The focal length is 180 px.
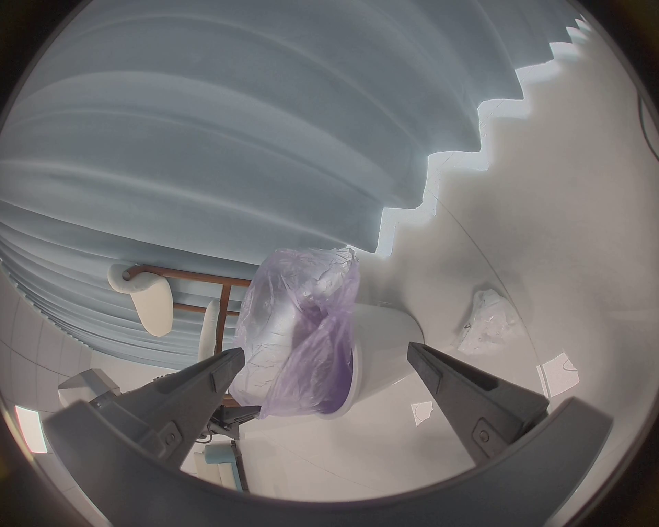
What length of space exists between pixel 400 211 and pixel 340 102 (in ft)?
1.136

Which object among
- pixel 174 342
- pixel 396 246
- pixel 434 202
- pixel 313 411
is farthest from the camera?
pixel 174 342

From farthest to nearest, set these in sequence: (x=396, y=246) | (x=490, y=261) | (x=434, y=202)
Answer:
(x=396, y=246), (x=434, y=202), (x=490, y=261)

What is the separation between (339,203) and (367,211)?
0.094 metres

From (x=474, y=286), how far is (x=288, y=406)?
1.294 ft

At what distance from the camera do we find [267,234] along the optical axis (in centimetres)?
50.0

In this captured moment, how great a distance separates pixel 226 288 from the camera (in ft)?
1.793

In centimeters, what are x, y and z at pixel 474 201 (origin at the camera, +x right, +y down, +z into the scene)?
(32.0, -13.7, 31.1)

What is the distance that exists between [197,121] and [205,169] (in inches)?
4.04

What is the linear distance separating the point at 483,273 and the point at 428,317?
154 millimetres

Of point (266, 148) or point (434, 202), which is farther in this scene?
point (434, 202)

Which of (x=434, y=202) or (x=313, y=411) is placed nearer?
(x=313, y=411)

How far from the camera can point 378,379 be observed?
0.243 meters

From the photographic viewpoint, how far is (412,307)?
1.337ft

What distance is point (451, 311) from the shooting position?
12.75 inches

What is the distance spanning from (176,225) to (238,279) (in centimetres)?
26.5

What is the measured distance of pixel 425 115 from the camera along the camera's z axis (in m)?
0.277

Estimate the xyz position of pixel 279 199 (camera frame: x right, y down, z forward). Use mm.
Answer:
(-102, -132, 349)

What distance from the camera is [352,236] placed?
1.508ft

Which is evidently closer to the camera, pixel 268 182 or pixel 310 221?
pixel 268 182

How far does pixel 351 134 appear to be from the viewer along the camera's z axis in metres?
0.258

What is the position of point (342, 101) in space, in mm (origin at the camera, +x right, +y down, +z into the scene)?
(22, -272, 234)

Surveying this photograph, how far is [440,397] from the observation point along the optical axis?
61mm
